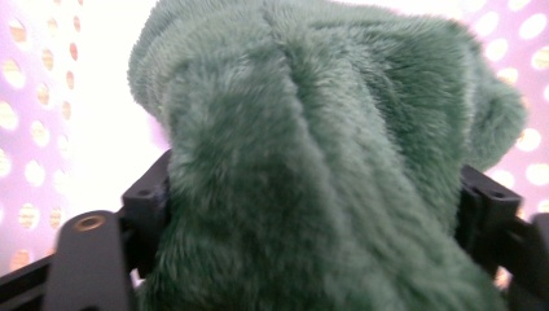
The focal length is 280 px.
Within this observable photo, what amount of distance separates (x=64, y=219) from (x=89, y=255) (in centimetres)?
9.0

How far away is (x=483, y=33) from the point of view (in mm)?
139

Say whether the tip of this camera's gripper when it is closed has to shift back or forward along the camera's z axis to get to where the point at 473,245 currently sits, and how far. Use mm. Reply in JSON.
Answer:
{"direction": "back", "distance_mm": 41}

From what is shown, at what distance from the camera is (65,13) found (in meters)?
0.125

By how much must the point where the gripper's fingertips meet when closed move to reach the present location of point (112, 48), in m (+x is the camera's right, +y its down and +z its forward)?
(-0.099, -0.066, 0.039)

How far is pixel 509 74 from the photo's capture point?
0.418 feet

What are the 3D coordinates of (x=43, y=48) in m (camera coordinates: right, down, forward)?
(-0.092, -0.043, 0.111)

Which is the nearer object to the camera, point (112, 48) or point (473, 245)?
point (473, 245)

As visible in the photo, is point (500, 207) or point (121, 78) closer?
point (500, 207)

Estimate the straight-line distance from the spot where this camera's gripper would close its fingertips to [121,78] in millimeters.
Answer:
110

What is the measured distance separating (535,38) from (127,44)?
0.642 ft

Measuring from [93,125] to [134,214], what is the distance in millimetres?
94

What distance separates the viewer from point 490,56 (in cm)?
13.6

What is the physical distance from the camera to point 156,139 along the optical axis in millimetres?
145

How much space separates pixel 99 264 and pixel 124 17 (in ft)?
0.506

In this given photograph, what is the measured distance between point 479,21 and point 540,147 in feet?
0.226

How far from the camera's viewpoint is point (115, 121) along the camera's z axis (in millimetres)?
143

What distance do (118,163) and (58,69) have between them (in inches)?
1.89

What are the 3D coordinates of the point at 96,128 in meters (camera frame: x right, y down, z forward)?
(-0.089, -0.013, 0.140)

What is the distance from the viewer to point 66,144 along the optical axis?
131 mm

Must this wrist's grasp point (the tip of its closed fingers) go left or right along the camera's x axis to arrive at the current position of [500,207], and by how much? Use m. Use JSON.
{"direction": "right", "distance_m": 0.046}

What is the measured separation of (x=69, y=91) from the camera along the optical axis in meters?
0.128

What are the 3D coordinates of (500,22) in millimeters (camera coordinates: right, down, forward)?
(106, -62, 131)

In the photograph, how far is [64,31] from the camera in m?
0.124
